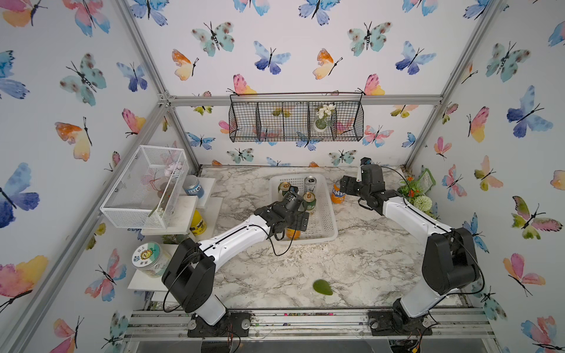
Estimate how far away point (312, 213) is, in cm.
100.8
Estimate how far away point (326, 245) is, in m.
0.941
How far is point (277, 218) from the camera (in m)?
0.607
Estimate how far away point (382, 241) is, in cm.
95.4
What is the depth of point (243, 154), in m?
1.202
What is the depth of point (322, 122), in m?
0.972
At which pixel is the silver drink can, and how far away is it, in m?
(310, 181), 0.975 m
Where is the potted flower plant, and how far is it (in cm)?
(408, 189), 92.6 cm
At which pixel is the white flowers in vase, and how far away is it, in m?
(324, 113), 0.905 m
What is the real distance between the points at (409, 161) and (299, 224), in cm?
81.6
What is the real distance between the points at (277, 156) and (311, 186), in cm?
33.3
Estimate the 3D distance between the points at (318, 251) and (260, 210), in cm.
42.0
